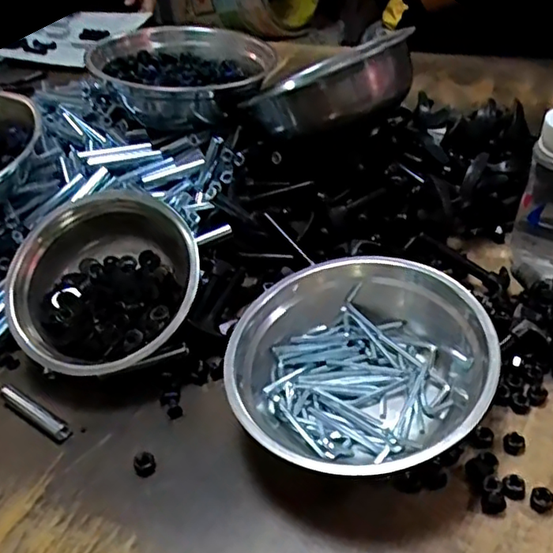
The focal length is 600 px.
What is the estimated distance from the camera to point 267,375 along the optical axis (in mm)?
531

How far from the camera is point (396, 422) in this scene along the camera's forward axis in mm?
492

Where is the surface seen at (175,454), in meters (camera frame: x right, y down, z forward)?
(-0.086, 0.151, 0.508)

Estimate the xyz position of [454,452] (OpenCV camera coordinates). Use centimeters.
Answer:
(14.2, 14.0, 47.3)

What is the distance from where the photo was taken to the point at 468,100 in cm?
97.2

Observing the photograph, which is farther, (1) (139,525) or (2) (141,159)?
(2) (141,159)

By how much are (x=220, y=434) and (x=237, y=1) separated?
246.0 centimetres

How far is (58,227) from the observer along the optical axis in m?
0.591

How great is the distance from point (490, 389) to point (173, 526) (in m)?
0.261

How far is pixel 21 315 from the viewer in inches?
22.26

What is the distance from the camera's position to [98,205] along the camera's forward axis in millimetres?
624

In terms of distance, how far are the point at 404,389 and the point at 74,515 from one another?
0.943 ft

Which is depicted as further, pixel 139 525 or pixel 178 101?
pixel 178 101

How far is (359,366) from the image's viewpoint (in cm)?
53.7

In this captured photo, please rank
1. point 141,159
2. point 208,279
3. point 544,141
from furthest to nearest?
1. point 141,159
2. point 208,279
3. point 544,141

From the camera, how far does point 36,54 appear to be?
1316 mm

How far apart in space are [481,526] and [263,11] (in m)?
2.500

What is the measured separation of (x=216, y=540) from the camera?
446mm

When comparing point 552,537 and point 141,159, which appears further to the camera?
point 141,159

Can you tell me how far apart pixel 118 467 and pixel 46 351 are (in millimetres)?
136

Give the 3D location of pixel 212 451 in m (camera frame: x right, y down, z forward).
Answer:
(-0.054, 0.146, 0.500)

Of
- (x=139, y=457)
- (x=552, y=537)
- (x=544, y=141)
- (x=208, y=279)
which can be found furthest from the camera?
(x=208, y=279)

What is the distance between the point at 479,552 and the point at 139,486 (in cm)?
26.6
